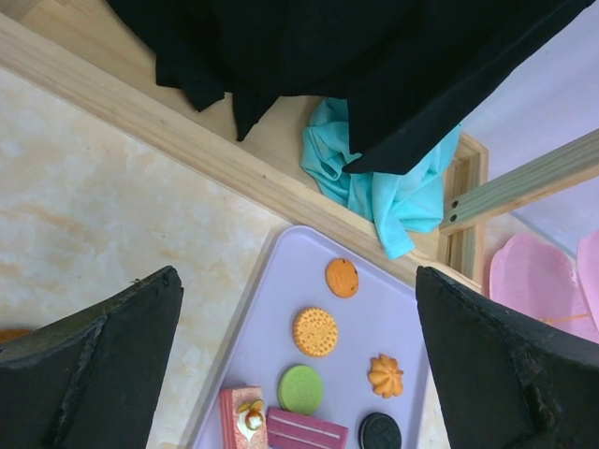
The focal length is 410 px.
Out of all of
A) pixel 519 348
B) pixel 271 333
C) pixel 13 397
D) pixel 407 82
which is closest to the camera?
pixel 13 397

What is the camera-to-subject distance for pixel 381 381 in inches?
16.50

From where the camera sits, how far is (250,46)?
1.144ft

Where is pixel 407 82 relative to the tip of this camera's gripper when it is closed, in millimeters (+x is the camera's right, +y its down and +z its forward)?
(81, -124, 150)

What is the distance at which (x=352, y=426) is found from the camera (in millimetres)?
392

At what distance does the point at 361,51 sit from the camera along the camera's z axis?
1.026 feet

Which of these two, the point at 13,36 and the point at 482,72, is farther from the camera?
the point at 13,36

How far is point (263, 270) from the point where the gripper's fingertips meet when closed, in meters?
0.25

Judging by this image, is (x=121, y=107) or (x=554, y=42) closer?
(x=121, y=107)

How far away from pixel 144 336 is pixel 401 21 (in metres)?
0.28

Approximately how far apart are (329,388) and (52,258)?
0.27 meters

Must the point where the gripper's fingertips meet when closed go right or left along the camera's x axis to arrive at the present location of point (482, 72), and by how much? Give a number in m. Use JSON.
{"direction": "right", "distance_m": 0.111}

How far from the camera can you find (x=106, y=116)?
1.226 ft

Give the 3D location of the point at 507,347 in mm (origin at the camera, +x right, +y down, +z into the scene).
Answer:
(44, 26, 86)

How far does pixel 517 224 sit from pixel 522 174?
199mm

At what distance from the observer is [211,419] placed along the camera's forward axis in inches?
13.20

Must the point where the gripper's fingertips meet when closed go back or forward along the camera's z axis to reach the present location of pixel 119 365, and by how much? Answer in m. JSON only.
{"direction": "back", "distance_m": 0.054}

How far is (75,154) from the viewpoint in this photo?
35.9cm

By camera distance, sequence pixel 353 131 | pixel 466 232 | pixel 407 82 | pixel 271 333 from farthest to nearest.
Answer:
pixel 466 232
pixel 271 333
pixel 353 131
pixel 407 82

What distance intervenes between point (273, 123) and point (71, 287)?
0.27 metres

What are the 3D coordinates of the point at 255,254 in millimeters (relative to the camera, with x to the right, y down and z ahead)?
(-44, 31, 409)

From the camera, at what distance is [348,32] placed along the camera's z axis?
30.1 cm

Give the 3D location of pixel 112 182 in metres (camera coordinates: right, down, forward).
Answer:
(-0.170, -0.038, 0.366)

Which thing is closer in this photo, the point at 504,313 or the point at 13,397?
the point at 13,397

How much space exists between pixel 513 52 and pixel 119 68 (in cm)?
35.3

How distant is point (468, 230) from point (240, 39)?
360mm

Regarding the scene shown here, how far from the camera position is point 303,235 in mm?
438
